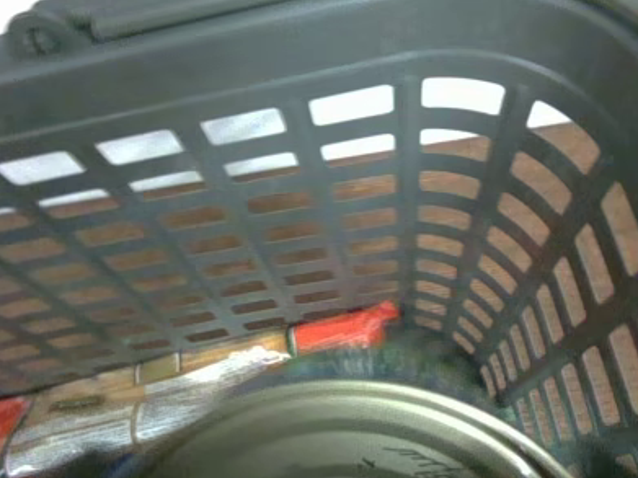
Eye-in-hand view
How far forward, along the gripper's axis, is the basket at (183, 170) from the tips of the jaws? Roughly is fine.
5 in
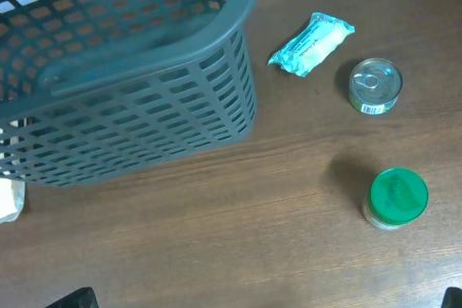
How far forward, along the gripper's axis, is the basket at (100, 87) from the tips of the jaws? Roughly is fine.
7 in
